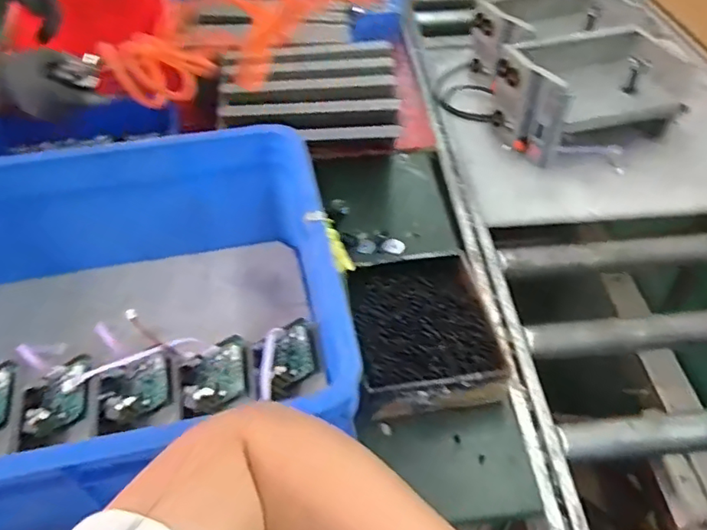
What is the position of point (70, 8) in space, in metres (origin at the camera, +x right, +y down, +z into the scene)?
(-0.533, -0.485, 1.081)

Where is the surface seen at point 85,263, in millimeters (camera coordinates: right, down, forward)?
(-397, -2, 848)

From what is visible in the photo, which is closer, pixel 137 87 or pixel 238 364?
pixel 238 364

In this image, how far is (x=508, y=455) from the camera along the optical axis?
0.614m

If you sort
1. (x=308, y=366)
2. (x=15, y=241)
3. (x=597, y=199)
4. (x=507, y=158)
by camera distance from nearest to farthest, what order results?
(x=308, y=366) < (x=15, y=241) < (x=597, y=199) < (x=507, y=158)

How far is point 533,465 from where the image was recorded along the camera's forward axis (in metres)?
0.614

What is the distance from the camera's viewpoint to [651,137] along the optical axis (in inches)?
38.94

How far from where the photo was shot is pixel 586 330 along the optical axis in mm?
751

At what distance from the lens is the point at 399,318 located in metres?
0.704

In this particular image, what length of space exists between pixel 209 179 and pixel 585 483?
905 mm

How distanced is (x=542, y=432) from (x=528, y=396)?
47 millimetres

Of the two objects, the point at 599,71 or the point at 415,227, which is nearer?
the point at 415,227

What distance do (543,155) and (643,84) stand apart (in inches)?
9.20

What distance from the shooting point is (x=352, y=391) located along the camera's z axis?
1.529ft

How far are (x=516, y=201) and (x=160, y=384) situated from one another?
0.599 m

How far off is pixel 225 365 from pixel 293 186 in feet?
0.953

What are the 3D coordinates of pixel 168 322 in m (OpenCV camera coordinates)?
(-0.231, 0.072, 0.709)

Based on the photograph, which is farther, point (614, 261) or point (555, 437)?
point (614, 261)

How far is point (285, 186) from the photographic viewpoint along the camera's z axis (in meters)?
0.793

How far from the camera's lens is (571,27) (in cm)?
111.9

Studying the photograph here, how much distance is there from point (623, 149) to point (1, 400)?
989 millimetres

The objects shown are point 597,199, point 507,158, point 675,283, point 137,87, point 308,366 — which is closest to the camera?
point 308,366

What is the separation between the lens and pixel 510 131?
3.312ft
